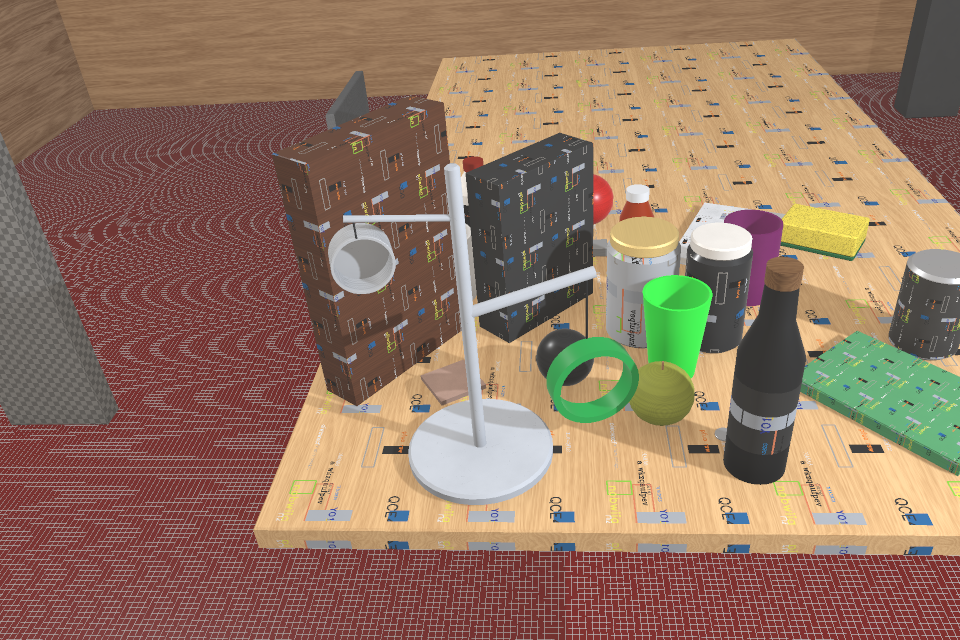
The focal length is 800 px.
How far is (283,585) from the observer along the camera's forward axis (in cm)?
175.4

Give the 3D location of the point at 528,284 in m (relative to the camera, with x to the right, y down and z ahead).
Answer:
(0.060, -0.044, 0.990)

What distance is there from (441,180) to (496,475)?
344 millimetres

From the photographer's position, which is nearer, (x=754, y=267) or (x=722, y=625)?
(x=754, y=267)

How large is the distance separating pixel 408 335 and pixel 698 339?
0.34 meters

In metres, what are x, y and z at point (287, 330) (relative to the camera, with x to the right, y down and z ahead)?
(-0.630, 0.034, 2.604)

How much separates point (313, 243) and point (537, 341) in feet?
1.07

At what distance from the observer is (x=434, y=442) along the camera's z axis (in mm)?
846

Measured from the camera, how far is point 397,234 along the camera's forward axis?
88.9 cm

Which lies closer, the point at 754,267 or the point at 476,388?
the point at 476,388

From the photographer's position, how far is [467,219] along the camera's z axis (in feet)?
3.85

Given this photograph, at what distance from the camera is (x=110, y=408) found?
227.5 cm

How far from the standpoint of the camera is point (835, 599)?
5.313ft

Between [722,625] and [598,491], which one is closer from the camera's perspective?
[598,491]

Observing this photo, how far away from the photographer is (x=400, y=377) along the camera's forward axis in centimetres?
96.8

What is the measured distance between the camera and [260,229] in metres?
3.24

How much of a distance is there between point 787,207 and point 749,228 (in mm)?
252
